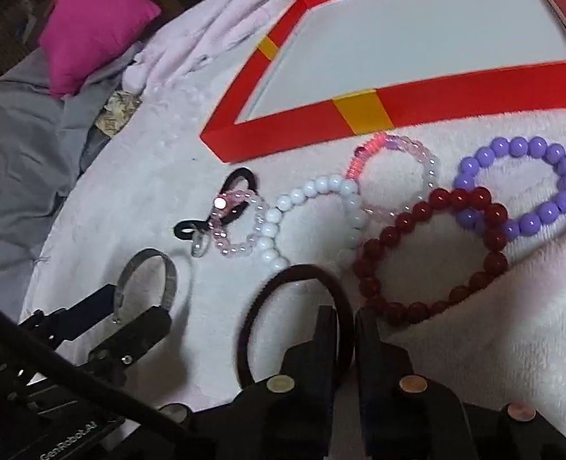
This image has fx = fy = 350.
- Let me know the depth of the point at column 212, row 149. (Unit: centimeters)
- 25.1 centimeters.
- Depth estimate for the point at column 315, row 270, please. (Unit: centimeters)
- 16.5 centimeters.
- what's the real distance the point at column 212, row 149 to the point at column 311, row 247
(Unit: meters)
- 0.120 meters.
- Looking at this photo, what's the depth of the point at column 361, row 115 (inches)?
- 7.1 inches.
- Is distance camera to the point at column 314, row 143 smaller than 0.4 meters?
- Yep.
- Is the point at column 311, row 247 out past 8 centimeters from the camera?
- Yep.
